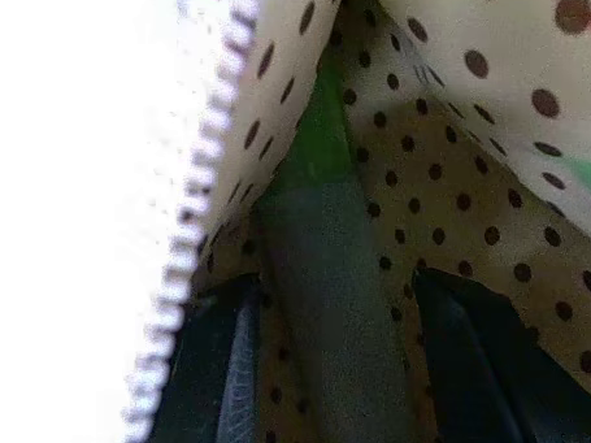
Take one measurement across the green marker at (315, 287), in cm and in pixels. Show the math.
Real size ~ 2.2 cm
Opposite edges: (276, 296), (378, 274)
Size in pixels = sqrt((378 - 276)**2 + (296 - 274)**2) = 104 px
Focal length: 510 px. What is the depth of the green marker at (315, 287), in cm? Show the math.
Depth = focal length * real size / size in pixels = 510 * 2.2 / 104 = 10.8 cm
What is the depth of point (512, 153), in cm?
8.4
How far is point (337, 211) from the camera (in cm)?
10.6
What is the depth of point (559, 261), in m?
0.095
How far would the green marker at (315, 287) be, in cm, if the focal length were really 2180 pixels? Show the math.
Depth = focal length * real size / size in pixels = 2180 * 2.2 / 104 = 46.1 cm
